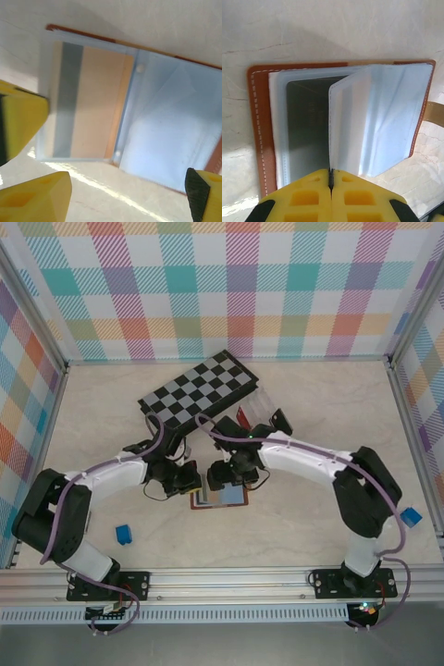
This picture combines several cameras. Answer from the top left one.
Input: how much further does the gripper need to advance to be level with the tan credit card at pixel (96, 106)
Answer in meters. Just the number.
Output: 0.055
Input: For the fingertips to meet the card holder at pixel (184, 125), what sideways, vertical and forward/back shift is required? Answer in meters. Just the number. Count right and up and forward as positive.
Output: +0.039, +0.007, +0.043
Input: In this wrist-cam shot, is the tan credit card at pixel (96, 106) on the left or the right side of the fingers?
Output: left
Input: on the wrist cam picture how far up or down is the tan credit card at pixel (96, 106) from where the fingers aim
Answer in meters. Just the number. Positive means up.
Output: +0.016
